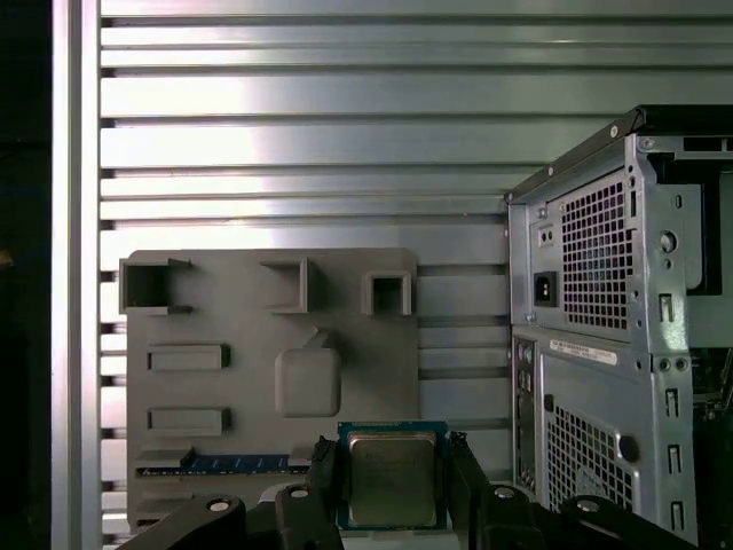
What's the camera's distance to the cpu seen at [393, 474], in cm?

14.7

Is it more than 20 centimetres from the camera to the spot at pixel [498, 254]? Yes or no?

yes

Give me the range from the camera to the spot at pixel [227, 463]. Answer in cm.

32.5

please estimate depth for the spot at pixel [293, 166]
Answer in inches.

13.8

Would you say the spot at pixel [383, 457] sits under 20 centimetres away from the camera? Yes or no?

yes

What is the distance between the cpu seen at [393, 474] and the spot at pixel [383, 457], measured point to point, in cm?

0.7

